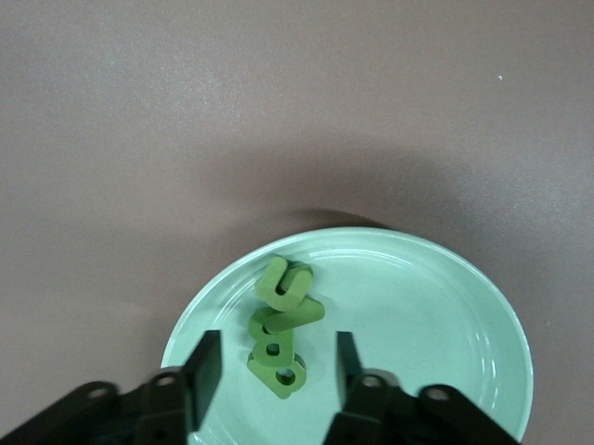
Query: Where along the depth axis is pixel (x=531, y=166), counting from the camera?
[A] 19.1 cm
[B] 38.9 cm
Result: [A]
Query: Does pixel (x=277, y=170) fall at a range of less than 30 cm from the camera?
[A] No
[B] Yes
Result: [B]
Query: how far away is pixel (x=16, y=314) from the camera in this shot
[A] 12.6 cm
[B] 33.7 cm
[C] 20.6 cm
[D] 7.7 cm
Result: [C]
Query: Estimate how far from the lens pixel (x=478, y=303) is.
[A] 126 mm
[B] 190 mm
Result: [B]
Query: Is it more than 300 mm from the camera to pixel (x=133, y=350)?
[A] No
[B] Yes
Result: [A]
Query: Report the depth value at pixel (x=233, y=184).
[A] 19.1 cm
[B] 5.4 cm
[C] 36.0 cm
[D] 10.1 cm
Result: [A]
